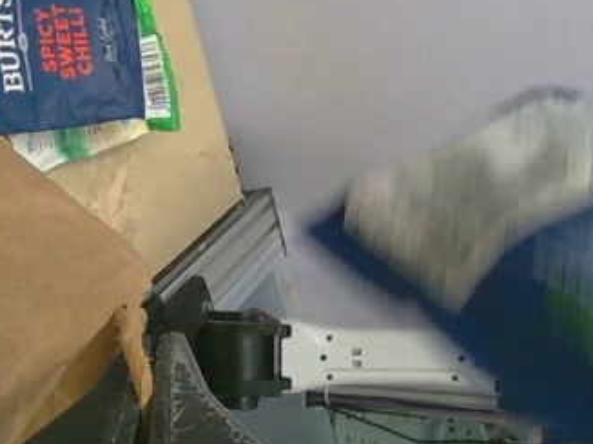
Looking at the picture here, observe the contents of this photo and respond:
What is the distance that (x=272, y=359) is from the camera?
0.636m

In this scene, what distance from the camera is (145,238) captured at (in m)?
0.717

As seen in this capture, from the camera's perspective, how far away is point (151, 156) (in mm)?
728

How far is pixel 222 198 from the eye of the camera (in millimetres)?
855

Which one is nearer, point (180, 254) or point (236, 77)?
point (180, 254)

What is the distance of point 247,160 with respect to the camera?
3.040 feet

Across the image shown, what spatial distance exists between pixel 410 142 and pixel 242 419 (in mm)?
382

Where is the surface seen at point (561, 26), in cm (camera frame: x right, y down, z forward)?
(25.2, -18.8, 72.0)

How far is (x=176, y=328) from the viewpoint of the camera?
689mm

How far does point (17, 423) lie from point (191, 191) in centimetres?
65.4

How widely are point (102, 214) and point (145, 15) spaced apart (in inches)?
7.64

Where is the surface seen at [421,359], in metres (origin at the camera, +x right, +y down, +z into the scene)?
(0.109, 0.123, 0.647)

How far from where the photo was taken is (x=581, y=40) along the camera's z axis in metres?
0.719

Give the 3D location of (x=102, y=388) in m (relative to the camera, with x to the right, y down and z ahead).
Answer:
(-0.030, 0.026, 0.106)

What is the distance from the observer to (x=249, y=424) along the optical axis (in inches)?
33.87

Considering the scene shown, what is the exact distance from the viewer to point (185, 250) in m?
0.784

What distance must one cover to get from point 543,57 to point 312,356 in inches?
14.84

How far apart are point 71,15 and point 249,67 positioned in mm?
324

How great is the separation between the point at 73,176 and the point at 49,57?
0.118 meters
